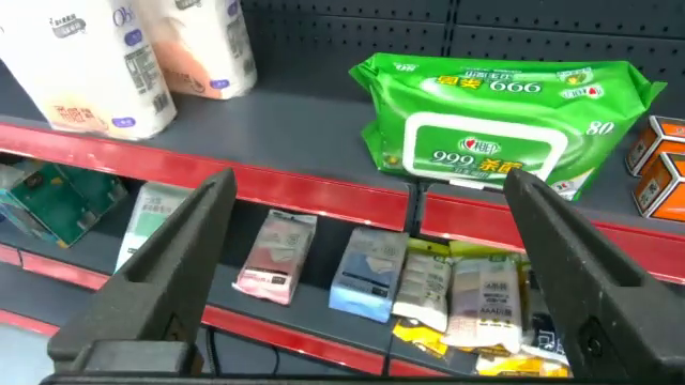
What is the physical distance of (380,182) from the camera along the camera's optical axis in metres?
0.341

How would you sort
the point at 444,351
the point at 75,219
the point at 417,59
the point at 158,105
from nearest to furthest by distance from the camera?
the point at 417,59 → the point at 158,105 → the point at 444,351 → the point at 75,219

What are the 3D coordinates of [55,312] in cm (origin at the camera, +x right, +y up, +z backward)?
(-82.9, -34.8, -103.3)

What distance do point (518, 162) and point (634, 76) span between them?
9.7cm

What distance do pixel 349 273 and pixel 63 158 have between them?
480 mm

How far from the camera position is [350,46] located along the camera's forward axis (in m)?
0.539

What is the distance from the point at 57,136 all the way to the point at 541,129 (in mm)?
544

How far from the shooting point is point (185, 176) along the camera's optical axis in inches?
15.94

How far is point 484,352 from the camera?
0.578 m

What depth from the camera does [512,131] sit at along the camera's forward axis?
25.5cm

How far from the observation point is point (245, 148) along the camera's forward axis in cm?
38.8

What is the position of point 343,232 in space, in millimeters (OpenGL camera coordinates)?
(9, -86, -784)

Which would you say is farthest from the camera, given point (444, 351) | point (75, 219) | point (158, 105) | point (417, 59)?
point (75, 219)

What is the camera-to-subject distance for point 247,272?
0.706 m

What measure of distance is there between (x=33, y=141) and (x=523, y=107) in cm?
57.9

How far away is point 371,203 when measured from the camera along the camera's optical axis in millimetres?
344

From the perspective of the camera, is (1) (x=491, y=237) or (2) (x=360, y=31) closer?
(1) (x=491, y=237)

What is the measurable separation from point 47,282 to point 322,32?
1176 millimetres

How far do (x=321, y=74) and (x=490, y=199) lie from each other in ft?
0.997

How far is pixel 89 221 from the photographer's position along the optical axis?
824 mm

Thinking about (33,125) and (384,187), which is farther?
(33,125)

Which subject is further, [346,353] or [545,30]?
[346,353]

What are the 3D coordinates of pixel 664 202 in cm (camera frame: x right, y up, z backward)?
(25.5, -0.7, -27.5)
